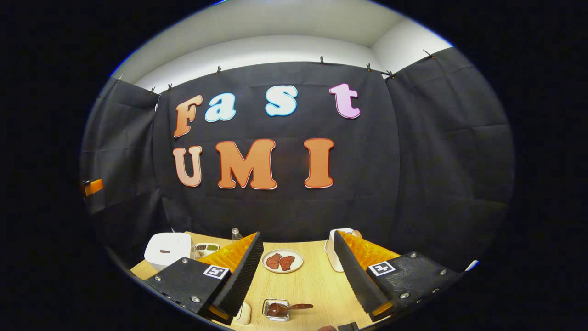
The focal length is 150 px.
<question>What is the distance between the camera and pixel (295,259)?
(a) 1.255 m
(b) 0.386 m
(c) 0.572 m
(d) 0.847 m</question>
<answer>c</answer>
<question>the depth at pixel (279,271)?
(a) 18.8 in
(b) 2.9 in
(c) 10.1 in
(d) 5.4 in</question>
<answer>a</answer>
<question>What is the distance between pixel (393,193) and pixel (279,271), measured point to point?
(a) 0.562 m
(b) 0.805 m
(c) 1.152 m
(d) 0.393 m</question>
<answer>b</answer>
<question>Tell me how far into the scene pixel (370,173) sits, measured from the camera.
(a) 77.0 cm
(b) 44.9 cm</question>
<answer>a</answer>
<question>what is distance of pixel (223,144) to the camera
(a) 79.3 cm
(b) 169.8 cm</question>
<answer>a</answer>
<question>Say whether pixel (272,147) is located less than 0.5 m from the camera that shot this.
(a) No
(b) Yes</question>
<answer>a</answer>
